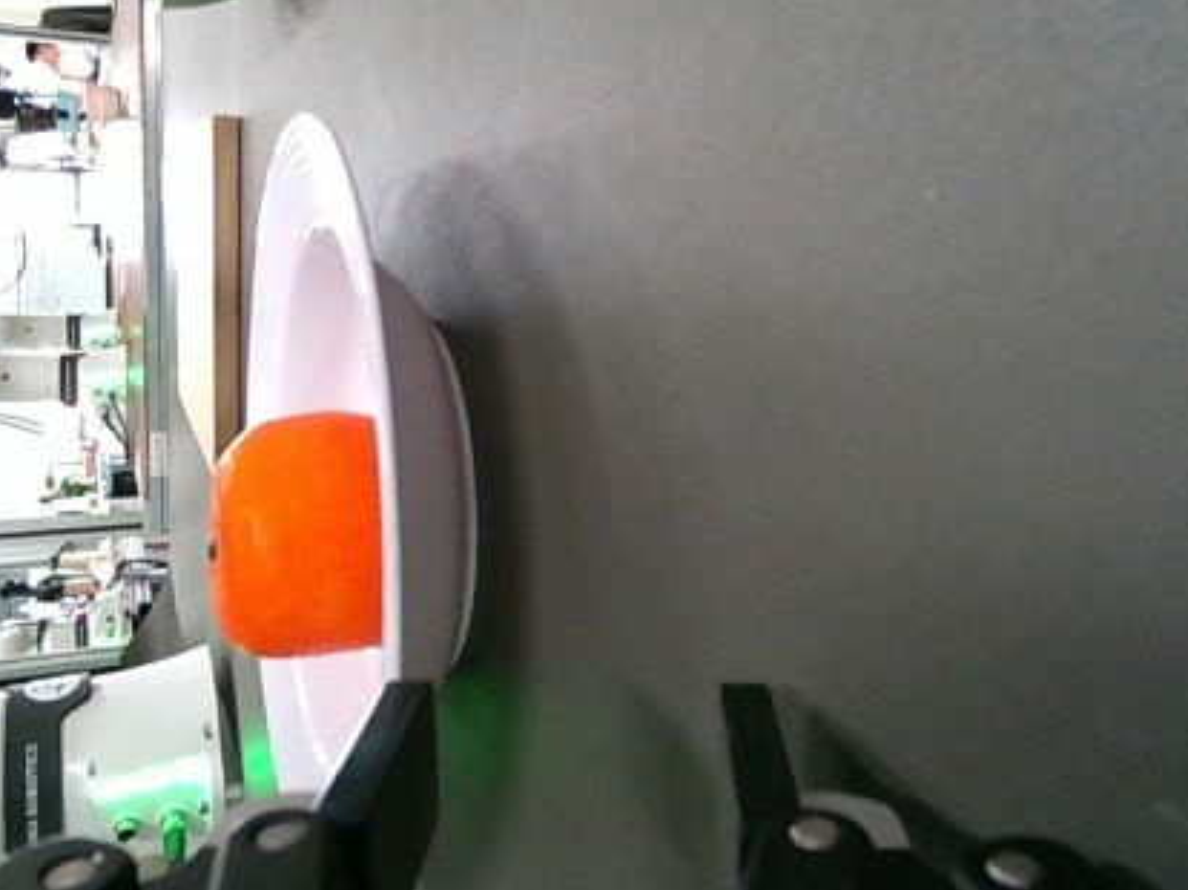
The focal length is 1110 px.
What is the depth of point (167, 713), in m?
0.803
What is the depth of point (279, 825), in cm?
11.9
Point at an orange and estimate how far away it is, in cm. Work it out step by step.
Location: (297, 575)
Edges: (293, 418), (300, 653)
Size in the image = sqrt((300 - 293)^2 + (653 - 418)^2) = 235 px
Actual size: about 5.9 cm
Depth = focal length * actual size / size in the image = 1110 * 5.9 / 235 = 27.9 cm
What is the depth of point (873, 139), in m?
0.141
